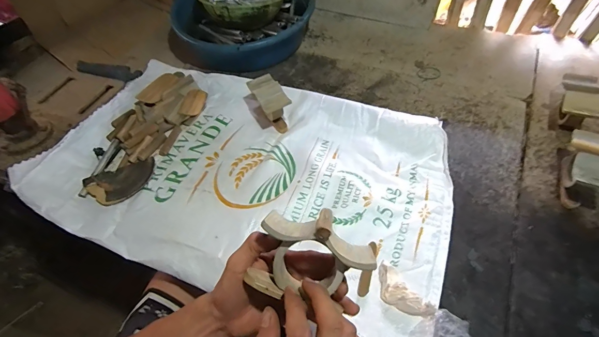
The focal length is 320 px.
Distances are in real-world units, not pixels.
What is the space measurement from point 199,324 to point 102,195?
0.351 m

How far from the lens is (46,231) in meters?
1.209

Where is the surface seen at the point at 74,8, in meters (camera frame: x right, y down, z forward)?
(-0.766, -0.547, 1.100)

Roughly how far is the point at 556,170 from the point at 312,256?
0.493 meters

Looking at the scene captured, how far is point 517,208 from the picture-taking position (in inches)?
20.51

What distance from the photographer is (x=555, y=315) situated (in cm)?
42.4

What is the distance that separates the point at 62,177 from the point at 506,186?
30.69 inches

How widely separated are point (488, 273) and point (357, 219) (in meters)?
0.197

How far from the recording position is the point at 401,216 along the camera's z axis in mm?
510

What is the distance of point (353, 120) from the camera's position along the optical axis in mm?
650

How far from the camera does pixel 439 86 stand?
71.4cm

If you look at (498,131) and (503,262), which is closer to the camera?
(503,262)

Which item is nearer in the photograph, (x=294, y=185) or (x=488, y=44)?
(x=294, y=185)

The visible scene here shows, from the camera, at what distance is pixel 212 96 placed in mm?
746

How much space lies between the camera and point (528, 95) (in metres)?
0.678

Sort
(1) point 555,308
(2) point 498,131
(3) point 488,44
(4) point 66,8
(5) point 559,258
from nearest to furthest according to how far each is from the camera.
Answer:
(1) point 555,308, (5) point 559,258, (2) point 498,131, (3) point 488,44, (4) point 66,8

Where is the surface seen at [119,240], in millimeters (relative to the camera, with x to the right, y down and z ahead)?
(-297, 119, 532)

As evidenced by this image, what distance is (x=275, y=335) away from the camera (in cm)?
27.2

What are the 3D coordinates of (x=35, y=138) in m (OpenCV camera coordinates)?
(-0.505, -0.058, 0.617)

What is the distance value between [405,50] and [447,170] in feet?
1.265

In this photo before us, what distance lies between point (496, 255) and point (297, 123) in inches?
16.15

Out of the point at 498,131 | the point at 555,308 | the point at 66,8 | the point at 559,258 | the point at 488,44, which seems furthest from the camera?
the point at 66,8

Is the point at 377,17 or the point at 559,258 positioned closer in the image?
the point at 559,258
